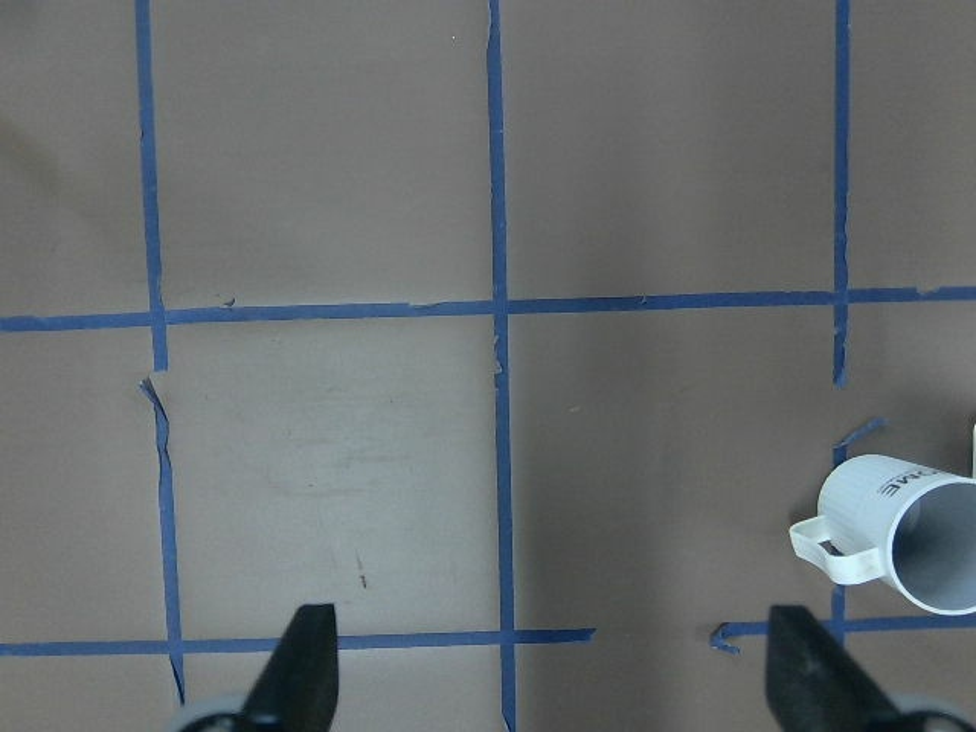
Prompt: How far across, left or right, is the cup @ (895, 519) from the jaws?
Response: Best guess: 22.2 centimetres right.

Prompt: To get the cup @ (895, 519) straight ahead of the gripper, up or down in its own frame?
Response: Move the gripper down.

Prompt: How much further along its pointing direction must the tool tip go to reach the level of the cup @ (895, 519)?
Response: Around 25.0 centimetres to go.

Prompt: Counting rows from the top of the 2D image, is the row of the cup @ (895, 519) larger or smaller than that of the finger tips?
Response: The row number is smaller for the cup @ (895, 519).

